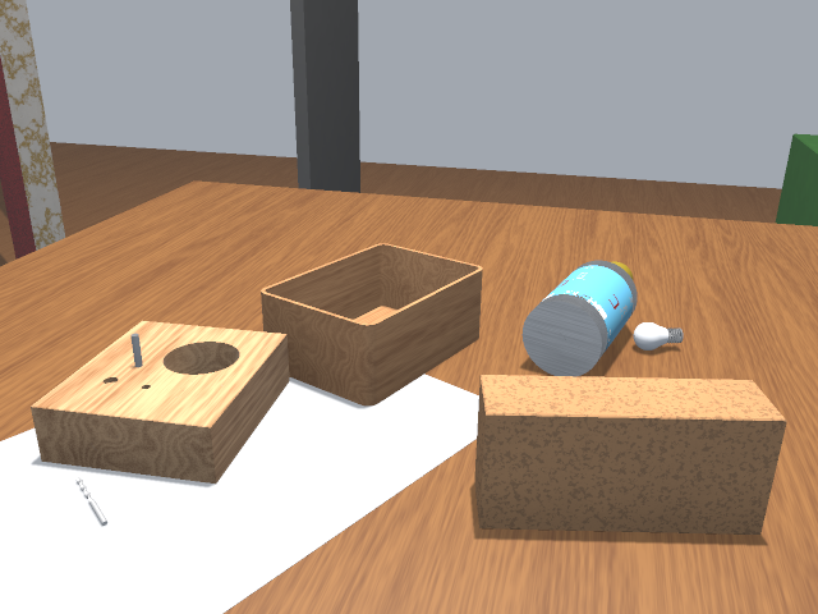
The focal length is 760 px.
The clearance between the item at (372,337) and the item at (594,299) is 0.05 m.
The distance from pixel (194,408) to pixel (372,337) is 0.12 m.
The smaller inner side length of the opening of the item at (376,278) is 0.10 m.
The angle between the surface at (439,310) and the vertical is 0 degrees.
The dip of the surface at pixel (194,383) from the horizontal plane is 0 degrees.
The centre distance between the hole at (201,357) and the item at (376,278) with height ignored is 0.14 m.
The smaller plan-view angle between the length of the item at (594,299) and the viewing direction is 29 degrees.
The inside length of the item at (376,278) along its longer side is 0.14 m.
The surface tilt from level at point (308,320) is 90 degrees.
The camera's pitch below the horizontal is 22 degrees.
